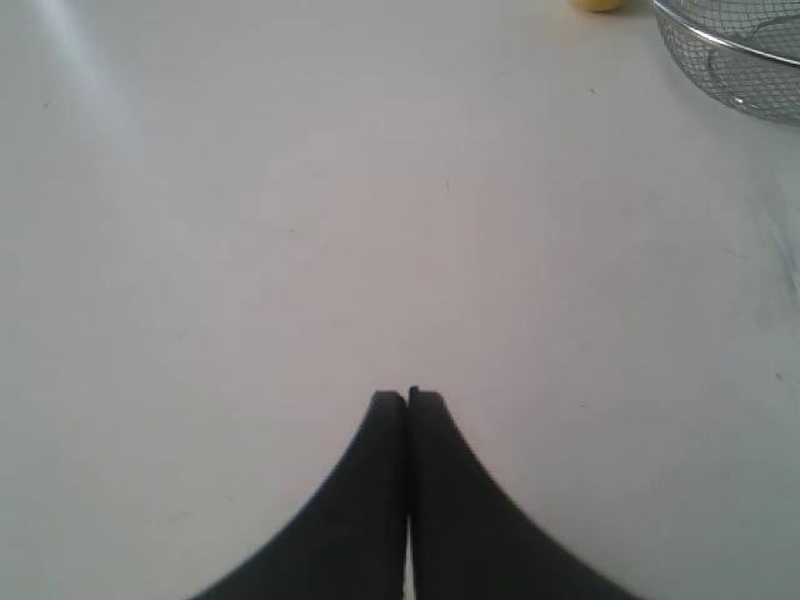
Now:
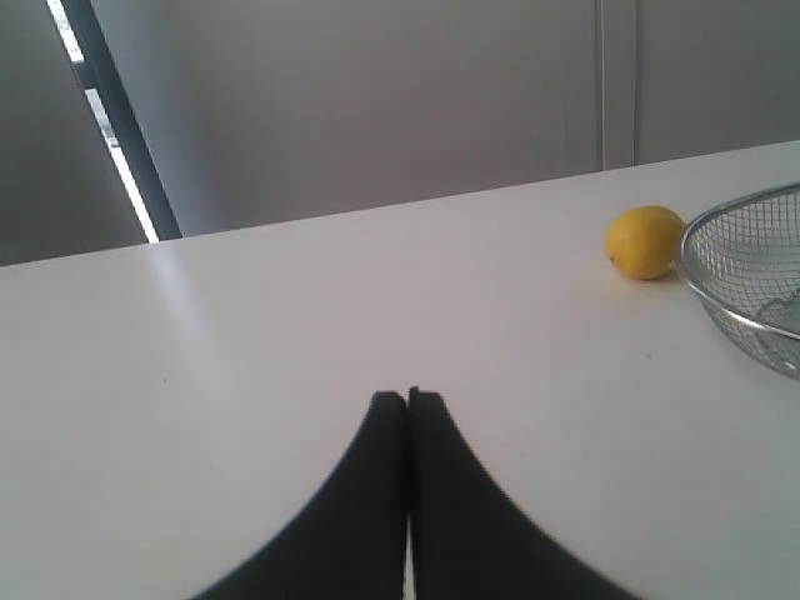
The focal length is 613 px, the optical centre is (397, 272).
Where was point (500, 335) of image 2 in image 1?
[437, 68]
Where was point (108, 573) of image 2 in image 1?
out of view
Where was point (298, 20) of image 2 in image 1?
out of view
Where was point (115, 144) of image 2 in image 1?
out of view
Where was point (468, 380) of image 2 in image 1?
[398, 114]
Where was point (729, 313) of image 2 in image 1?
[691, 29]
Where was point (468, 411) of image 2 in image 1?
[396, 145]
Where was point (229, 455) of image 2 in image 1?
[130, 184]
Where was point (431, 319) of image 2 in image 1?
[361, 49]
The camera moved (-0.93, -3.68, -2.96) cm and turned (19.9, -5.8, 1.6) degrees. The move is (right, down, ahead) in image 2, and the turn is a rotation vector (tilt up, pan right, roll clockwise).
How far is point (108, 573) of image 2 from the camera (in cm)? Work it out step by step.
In image 1: out of view, so can't triangulate
Depth ≈ 32.7 cm
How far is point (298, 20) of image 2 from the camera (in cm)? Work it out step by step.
In image 1: out of view, so can't triangulate
Depth ≈ 82.0 cm
